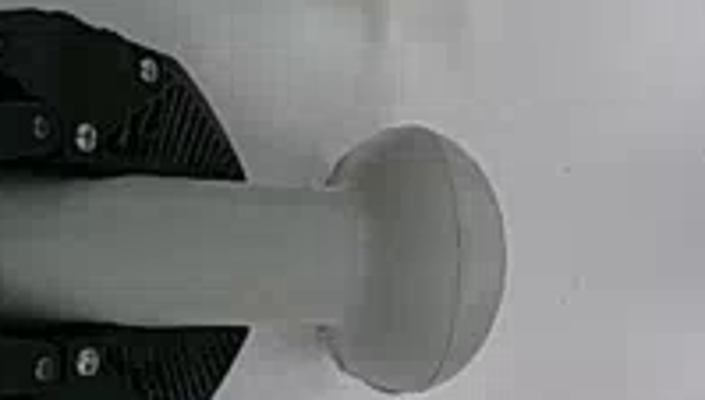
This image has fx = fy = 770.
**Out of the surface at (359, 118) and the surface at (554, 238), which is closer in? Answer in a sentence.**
It looks like the surface at (359, 118) is nearer.

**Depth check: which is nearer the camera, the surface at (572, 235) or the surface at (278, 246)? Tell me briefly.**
Going with the surface at (278, 246).

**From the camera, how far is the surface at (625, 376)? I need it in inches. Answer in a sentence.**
It's 13.8 inches away.

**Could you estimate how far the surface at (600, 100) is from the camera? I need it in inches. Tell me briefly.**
14.2 inches or so.

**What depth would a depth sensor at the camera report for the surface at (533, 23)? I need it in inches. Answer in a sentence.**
I'd estimate 13.2 inches.

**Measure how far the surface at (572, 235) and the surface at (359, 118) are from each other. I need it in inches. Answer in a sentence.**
They're about 4.9 inches apart.

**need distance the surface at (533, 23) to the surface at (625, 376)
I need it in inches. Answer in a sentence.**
That's roughly 6.7 inches.

